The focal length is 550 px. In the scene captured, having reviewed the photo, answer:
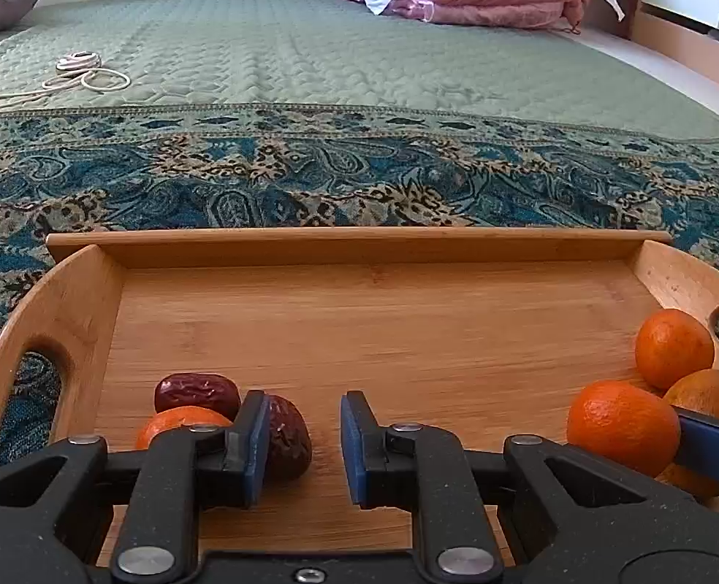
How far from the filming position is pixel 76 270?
22.4 cm

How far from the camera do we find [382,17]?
1.109m

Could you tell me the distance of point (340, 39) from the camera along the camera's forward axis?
860 millimetres

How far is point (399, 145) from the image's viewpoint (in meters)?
0.445

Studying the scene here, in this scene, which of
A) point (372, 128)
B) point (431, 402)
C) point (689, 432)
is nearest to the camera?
point (689, 432)

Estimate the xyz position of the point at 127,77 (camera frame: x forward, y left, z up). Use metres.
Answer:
(0.573, 0.274, 0.258)

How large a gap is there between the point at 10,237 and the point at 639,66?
1.238m

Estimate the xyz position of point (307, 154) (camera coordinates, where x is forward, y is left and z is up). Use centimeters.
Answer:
(40.7, 3.9, 10.5)

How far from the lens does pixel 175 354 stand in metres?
0.220

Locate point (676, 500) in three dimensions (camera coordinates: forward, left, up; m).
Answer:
(0.070, -0.050, -0.033)

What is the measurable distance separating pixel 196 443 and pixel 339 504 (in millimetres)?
92

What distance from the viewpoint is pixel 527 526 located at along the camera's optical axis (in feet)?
0.266

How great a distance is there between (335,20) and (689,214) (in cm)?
84.7

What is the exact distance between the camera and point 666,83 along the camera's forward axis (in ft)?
3.033

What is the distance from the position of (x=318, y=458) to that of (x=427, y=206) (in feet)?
0.729

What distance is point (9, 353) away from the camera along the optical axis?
165mm

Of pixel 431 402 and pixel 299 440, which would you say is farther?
pixel 431 402

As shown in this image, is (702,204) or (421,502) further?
(702,204)

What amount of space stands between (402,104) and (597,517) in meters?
0.545

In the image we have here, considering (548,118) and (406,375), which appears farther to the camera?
(548,118)

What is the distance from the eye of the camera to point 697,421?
0.151 metres

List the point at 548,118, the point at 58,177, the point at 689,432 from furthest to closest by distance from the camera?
the point at 548,118 → the point at 58,177 → the point at 689,432

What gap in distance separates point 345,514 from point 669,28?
5.459 ft
